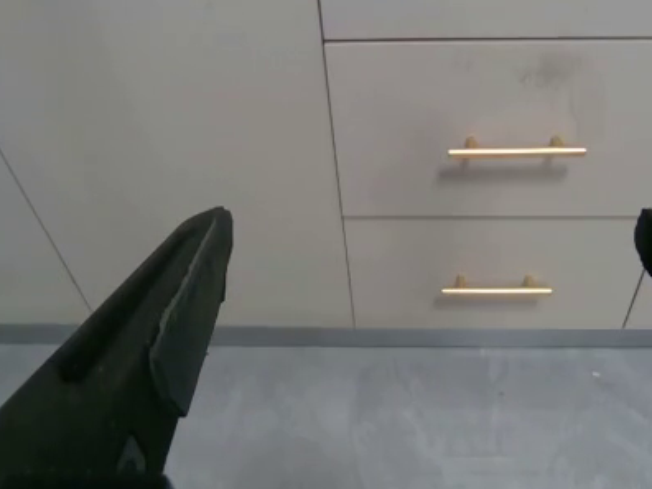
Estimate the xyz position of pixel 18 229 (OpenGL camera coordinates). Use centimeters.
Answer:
(-41.6, 2.1, -79.9)

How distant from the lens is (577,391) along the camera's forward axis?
0.763 metres

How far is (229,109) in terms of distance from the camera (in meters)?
0.628

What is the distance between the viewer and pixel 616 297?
778 millimetres

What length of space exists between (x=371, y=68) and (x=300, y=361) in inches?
18.98

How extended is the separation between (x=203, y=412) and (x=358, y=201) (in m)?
0.398

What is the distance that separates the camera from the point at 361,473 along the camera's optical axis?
0.726 m

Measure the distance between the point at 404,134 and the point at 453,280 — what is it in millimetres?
261

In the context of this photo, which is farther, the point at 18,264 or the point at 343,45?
the point at 18,264

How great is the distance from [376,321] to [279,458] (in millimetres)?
251

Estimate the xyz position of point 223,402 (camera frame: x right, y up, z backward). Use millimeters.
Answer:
(-149, -235, -834)

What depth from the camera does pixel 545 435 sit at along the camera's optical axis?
723mm

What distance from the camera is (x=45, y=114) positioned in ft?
2.171

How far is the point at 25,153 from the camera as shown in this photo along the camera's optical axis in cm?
70.5

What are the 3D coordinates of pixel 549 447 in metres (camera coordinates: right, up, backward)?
(0.307, -0.279, -0.711)

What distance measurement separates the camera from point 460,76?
564 millimetres

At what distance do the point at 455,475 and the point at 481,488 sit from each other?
0.037m

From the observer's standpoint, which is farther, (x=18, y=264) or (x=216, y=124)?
(x=18, y=264)

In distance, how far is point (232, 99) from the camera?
61.9cm

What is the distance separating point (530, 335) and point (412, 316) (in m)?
0.197

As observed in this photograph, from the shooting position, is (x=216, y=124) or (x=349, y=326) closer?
(x=216, y=124)
